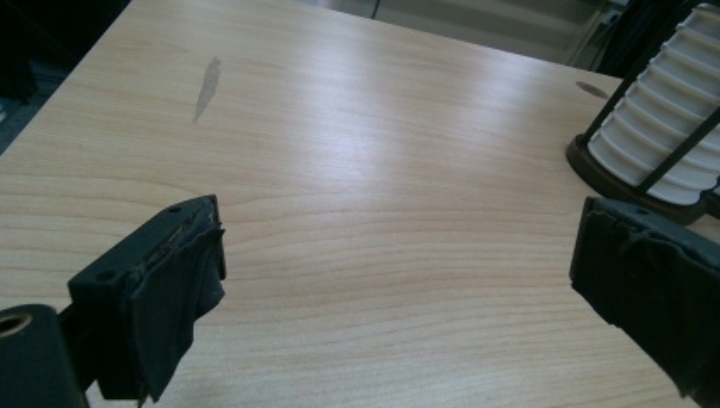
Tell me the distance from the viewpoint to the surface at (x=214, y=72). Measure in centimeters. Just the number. 26.3
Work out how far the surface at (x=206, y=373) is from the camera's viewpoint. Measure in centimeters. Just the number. 11.8
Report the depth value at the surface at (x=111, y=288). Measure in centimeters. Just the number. 5.6
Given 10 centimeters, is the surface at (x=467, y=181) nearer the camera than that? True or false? False.
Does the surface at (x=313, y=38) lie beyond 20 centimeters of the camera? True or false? True.
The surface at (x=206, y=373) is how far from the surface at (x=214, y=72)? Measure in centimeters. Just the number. 21.5
